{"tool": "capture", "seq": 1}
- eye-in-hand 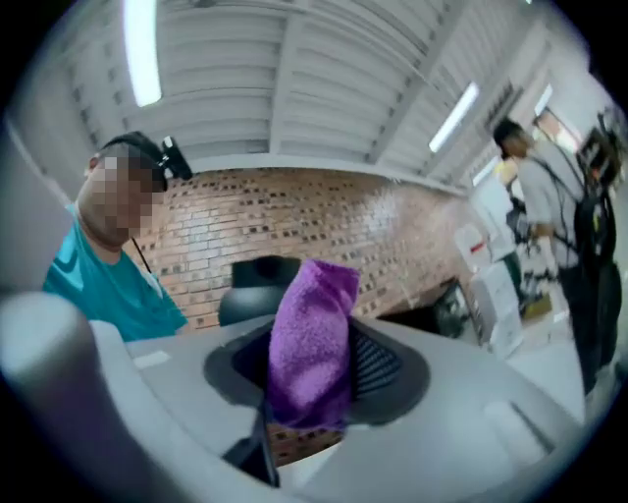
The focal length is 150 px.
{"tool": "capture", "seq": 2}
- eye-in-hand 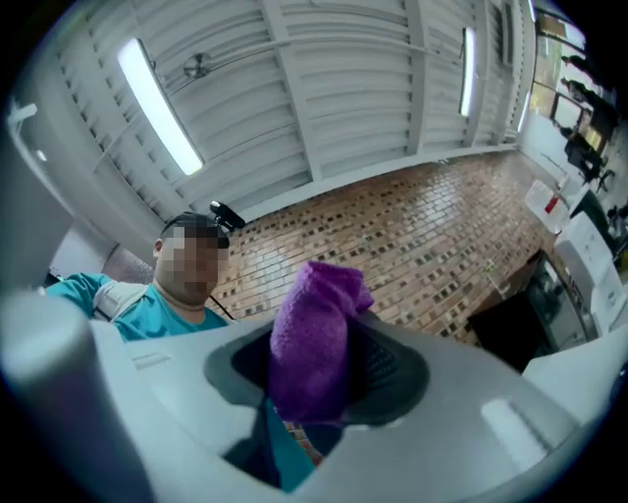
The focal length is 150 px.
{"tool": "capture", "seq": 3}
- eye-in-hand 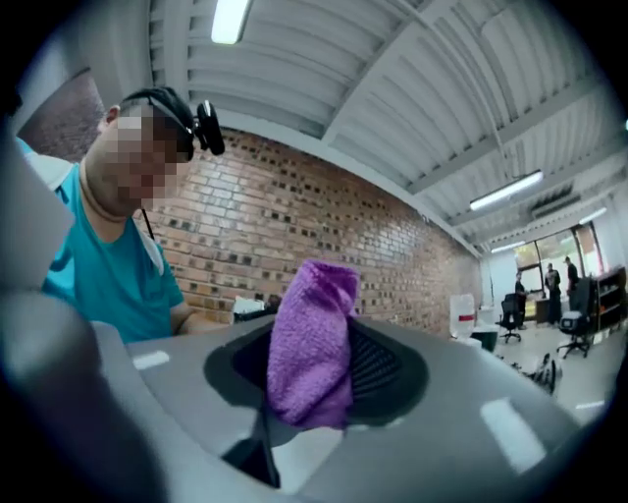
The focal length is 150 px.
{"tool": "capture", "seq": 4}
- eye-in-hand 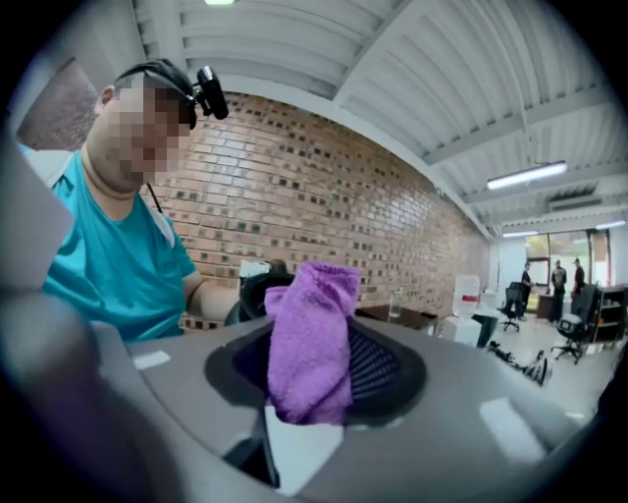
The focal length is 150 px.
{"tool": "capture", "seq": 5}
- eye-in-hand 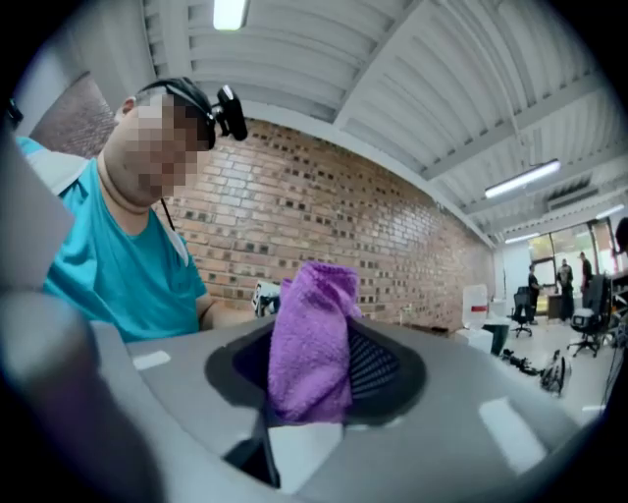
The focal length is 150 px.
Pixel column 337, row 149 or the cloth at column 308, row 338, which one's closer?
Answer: The cloth at column 308, row 338.
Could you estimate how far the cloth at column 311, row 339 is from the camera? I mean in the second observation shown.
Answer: ~6.7 centimeters.
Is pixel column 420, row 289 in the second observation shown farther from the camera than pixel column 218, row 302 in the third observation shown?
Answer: Yes.
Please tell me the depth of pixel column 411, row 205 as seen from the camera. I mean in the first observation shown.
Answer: ~169.3 centimeters.
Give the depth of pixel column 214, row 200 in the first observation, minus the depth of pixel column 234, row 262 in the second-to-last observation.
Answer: 20.3 centimeters.
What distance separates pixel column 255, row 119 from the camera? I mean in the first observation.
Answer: ~114.4 centimeters.
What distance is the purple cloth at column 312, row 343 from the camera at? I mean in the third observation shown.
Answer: ~8.1 centimeters.
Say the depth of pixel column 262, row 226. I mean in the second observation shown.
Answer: ~127.7 centimeters.
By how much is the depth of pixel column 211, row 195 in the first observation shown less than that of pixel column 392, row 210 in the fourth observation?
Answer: 25.1 centimeters.
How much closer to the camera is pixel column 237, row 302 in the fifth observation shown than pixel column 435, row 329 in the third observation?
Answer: 68.5 centimeters.
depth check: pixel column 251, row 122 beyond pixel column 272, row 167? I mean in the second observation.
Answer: No.
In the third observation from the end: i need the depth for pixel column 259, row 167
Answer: ~90.7 centimeters.
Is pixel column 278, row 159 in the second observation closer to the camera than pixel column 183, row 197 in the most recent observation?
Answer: No.
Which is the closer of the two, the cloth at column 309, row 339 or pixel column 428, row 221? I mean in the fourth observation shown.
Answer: The cloth at column 309, row 339.
